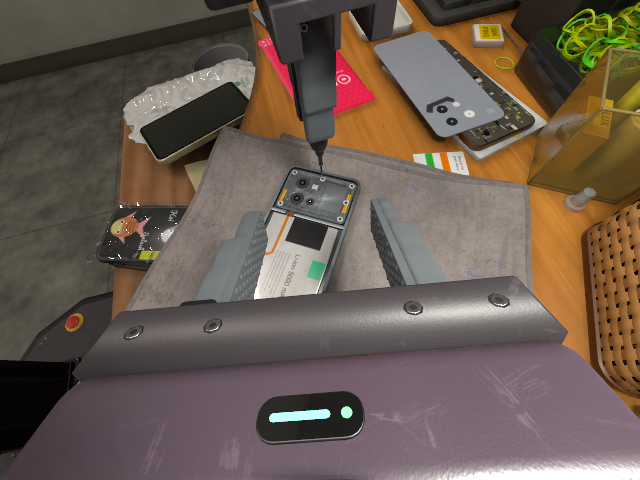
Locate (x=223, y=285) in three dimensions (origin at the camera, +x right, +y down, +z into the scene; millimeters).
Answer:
(-36, 17, 105)

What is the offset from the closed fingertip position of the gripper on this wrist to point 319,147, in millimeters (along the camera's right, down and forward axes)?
(1, -61, 60)

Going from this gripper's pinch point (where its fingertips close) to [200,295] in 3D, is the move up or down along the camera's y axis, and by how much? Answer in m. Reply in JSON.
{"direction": "down", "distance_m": 0.031}

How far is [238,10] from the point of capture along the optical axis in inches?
65.74

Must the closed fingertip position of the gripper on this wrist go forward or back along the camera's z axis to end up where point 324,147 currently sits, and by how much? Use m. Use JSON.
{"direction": "forward", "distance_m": 0.062}

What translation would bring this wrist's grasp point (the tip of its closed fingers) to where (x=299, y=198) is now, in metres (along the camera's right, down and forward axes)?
(-0.018, -0.027, 0.102)

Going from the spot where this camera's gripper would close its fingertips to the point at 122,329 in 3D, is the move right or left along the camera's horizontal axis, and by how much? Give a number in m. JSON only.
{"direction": "left", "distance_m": 0.050}

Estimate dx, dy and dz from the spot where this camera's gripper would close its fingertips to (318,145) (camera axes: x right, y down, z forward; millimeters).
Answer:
(0, -62, 58)

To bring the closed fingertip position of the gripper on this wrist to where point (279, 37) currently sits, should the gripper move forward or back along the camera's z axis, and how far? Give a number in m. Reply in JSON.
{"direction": "back", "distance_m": 0.062}

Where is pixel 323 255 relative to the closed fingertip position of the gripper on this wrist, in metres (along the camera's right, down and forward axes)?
(0.004, 0.024, 0.076)

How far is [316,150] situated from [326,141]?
0.43 inches

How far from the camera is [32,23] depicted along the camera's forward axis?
4.923 ft

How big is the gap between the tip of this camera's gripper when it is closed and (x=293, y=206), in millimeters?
104

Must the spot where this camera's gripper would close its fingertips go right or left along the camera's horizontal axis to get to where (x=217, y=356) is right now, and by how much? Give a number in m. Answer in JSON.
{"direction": "left", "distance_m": 0.022}

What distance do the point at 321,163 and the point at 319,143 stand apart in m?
0.031

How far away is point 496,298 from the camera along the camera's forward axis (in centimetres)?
7.0

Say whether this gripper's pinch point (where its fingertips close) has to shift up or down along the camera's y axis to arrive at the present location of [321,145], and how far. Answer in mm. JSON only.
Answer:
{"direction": "up", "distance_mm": 62}

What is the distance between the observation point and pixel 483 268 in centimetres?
23.2

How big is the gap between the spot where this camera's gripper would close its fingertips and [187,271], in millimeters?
153
